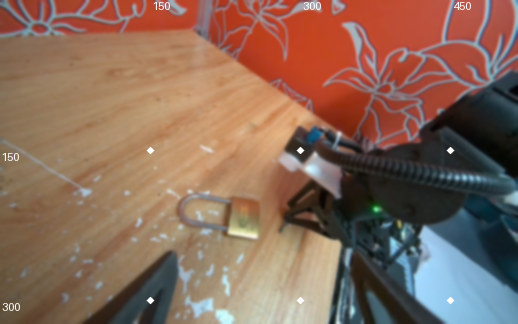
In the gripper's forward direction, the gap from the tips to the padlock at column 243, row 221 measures 137 mm.
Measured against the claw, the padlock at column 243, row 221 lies left.
